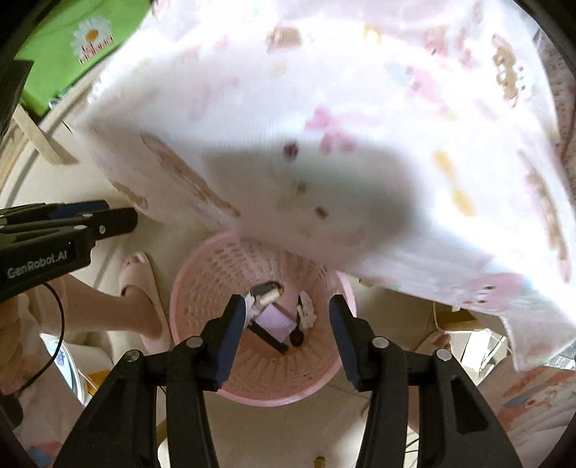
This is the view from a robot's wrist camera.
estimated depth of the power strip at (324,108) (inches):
Can't see any power strip
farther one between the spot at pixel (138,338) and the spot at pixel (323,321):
spot at pixel (138,338)
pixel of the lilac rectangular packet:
(276,323)
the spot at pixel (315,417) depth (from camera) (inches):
15
